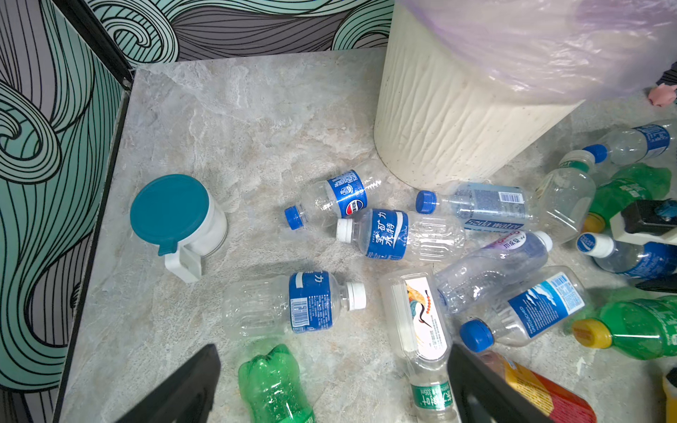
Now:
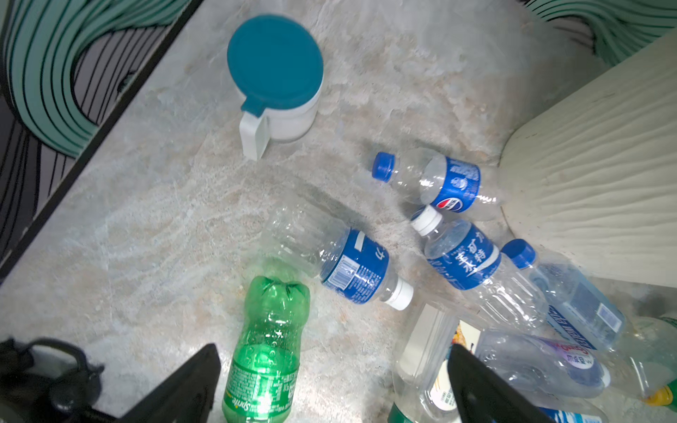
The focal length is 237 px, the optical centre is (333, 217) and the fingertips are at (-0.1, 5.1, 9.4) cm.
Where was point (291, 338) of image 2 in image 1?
[287, 395]
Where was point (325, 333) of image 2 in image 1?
[328, 370]
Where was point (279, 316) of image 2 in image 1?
[269, 383]
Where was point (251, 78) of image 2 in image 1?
[156, 231]
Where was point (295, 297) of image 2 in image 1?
[276, 359]
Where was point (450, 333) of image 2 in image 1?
[406, 295]
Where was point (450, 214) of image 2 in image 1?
[359, 213]
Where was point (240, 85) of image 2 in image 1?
[150, 240]
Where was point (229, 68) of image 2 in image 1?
[138, 234]
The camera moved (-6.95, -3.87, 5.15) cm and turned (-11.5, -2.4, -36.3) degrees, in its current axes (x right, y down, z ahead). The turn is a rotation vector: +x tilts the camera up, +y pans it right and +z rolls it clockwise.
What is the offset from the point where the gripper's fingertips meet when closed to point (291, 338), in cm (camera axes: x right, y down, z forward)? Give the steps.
Match in image 1: (287, 395)
Lens distortion: small, but non-square pixels can throw off triangulation
Estimated depth ≈ 21.5 cm
Right of the camera ≈ -3.8 cm
Down from the camera ≈ 10.2 cm
From the fingertips = (right, down, depth) - fingertips = (-3.8, 10.2, 21.5) - (-0.1, 5.1, 9.4) = (-3.7, 5.1, 12.1) cm
Between the fingers? no
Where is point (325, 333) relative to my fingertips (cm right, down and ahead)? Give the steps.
Match in image 1: (328, 370)
Lens distortion: small, but non-square pixels can throw off triangulation
Estimated depth ≈ 26.6 cm
Right of the camera ≈ -0.9 cm
Down from the camera ≈ 12.2 cm
From the fingertips = (right, down, depth) - fingertips = (-0.9, 12.2, 26.6) - (-0.1, 5.1, 9.4) = (-0.8, 7.1, 17.2) cm
Between the fingers? no
